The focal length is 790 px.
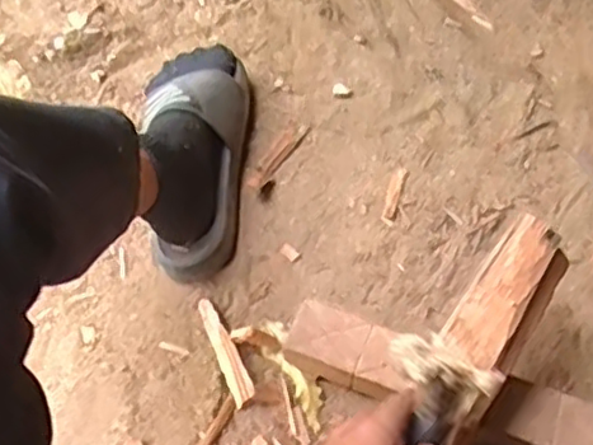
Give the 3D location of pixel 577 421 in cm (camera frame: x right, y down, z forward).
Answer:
(22.7, 16.1, 63.1)

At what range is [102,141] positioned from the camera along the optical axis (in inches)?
20.79

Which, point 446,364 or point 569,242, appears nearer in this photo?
point 446,364

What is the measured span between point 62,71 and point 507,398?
0.621 meters

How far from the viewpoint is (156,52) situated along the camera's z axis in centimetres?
93.7

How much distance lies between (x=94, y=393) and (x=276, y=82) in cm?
39.0

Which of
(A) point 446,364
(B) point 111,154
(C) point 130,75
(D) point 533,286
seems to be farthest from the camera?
(C) point 130,75

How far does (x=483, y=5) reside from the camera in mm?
948

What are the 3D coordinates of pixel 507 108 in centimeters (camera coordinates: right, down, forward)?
(23.1, -12.4, 85.7)

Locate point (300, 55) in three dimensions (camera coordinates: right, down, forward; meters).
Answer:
(0.004, -0.193, 0.910)

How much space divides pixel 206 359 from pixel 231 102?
10.16 inches

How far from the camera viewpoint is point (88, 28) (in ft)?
3.129

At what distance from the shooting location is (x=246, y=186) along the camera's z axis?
2.674ft

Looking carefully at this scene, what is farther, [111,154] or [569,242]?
[569,242]

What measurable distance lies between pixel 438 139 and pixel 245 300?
27.0cm

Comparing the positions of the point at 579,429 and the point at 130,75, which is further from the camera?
the point at 130,75

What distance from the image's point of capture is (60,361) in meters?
0.734

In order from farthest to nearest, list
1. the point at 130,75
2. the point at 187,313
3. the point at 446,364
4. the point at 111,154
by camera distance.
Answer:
the point at 130,75, the point at 187,313, the point at 111,154, the point at 446,364

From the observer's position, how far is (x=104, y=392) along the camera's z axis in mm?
711

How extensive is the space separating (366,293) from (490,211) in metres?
0.155

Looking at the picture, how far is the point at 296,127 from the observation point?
2.803ft

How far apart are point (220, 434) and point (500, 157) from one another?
0.402m

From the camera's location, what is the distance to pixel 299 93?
881 millimetres
